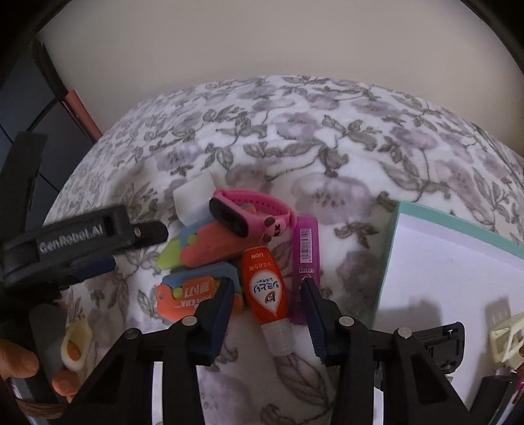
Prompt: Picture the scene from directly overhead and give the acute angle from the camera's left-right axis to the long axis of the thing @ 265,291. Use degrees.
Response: ~77°

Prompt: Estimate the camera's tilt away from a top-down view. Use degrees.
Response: ~35°

